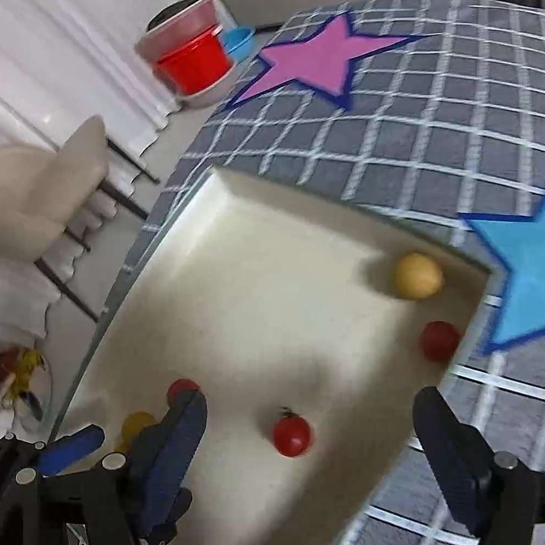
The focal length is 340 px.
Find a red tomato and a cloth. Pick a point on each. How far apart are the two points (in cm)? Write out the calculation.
Red tomato: at (291, 436), depth: about 15.8 cm
Cloth: at (508, 114), depth: about 19.9 cm
Offset across the image: about 27.4 cm
Depth offset = 19.9 - 15.8 = 4.1 cm
Straight-line distance = sqrt(offset across the image^2 + depth offset^2) = sqrt(27.4^2 + 4.1^2) = 27.7 cm
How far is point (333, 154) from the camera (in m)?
0.237
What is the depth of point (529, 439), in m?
0.135
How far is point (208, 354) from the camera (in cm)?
21.2
